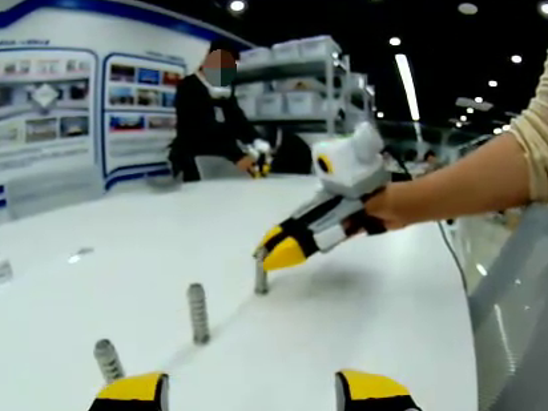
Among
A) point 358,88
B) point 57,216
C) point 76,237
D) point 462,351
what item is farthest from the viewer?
point 358,88

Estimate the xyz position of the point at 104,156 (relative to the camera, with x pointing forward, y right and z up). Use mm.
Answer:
(1982, -1358, 442)

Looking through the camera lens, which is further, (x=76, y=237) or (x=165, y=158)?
(x=165, y=158)

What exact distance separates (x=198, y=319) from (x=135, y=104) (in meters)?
2.455

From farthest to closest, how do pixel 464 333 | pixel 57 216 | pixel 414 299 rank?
pixel 57 216, pixel 414 299, pixel 464 333

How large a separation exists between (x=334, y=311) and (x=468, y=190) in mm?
211

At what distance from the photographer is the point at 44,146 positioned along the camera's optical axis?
1516 millimetres

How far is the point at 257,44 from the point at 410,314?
409.1cm

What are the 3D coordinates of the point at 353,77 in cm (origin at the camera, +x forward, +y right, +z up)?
(317.2, 99.9, 160.0)

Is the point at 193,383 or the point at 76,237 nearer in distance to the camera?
the point at 193,383

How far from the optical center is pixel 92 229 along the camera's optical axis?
568mm

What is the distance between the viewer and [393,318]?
0.274m

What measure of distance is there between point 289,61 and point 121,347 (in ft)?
9.004

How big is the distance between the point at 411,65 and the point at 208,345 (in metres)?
5.370

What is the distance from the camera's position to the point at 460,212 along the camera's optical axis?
288mm

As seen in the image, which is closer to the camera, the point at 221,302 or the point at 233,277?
the point at 221,302

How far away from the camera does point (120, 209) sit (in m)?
0.775

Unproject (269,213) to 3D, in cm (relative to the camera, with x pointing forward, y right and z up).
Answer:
(74.0, -1.2, -2.1)

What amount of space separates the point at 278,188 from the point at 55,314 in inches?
40.99

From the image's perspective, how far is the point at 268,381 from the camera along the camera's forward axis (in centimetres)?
18.8

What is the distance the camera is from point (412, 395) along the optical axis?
16.4 centimetres

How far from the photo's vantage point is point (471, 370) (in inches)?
7.04

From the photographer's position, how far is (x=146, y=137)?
2325 mm
